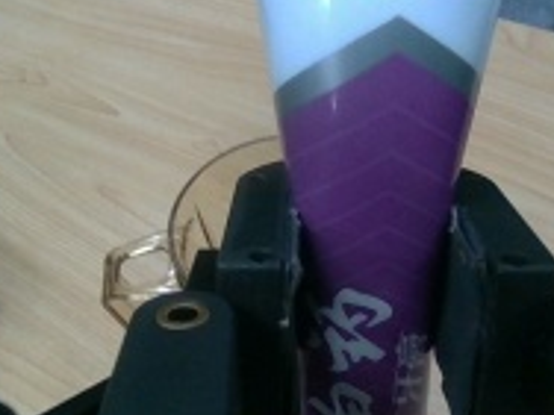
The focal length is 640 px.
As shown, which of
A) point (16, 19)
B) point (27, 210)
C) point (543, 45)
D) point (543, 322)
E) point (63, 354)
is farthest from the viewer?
point (16, 19)

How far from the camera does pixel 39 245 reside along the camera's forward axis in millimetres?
365

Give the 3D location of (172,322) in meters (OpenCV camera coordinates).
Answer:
(-0.012, 0.013, 0.072)

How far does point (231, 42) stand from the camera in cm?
45.9

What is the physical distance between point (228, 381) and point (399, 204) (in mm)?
34

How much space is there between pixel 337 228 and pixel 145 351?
1.21 inches

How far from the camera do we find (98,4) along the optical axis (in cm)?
51.4

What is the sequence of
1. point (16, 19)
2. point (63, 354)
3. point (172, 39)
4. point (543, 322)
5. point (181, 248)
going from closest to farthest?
point (543, 322) → point (181, 248) → point (63, 354) → point (172, 39) → point (16, 19)

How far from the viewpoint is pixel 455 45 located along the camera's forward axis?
0.246 feet

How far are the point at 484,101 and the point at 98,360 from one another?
0.869 feet

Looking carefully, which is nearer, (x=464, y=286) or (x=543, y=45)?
(x=464, y=286)

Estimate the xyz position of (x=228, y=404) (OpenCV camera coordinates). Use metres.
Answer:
(-0.004, 0.018, 0.058)

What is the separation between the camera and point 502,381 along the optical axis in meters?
0.078

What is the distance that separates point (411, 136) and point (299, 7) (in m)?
0.021

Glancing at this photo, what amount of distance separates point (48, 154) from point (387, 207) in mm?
368

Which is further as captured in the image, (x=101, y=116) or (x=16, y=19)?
(x=16, y=19)

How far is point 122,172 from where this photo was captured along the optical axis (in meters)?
0.392

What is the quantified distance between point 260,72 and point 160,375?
0.388 m

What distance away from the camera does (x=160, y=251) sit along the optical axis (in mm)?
246

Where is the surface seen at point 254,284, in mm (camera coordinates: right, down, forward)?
(-3, 9, 74)

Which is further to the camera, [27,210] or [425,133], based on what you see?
[27,210]

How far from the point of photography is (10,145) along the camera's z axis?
42.2 cm

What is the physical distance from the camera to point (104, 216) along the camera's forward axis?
373 millimetres
